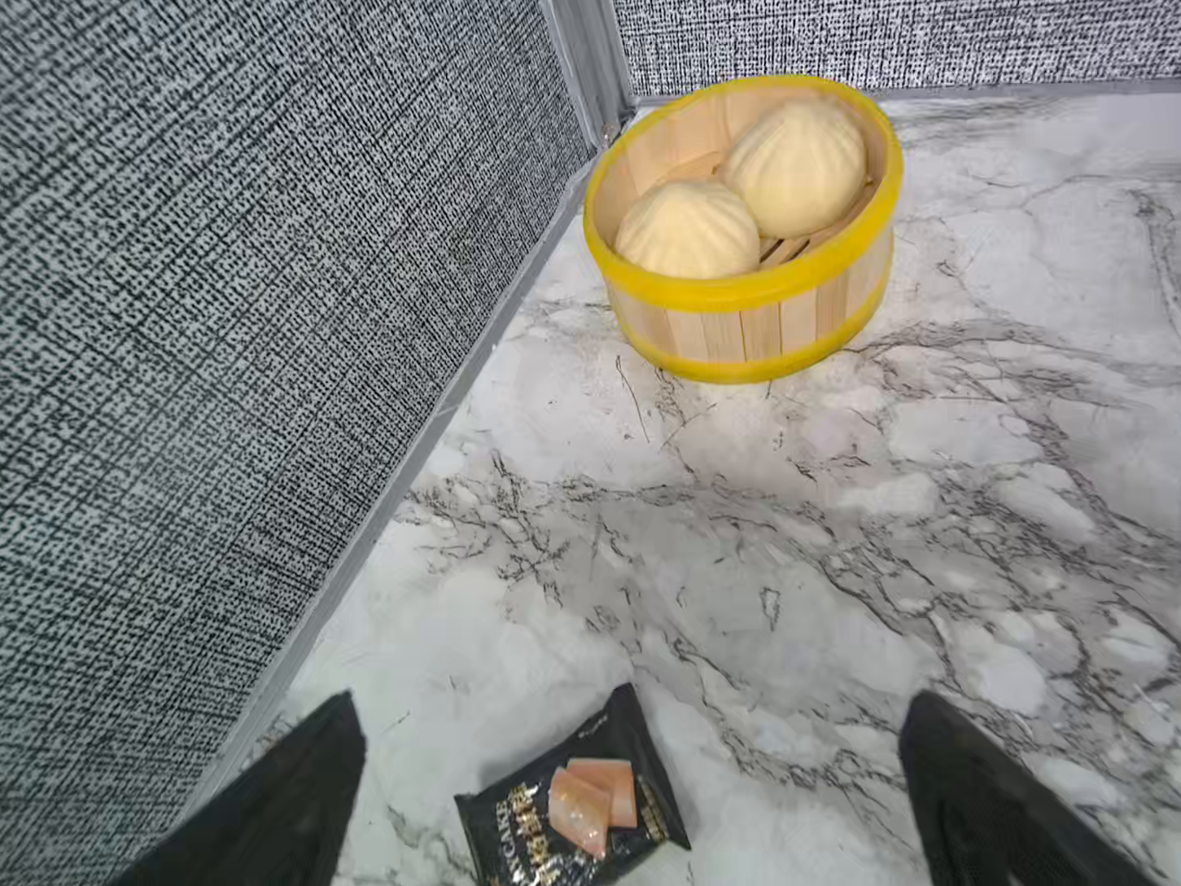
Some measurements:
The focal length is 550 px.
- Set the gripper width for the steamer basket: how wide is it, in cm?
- Somewhere near 14.2cm.
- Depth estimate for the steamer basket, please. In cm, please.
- I'd estimate 25.4cm.
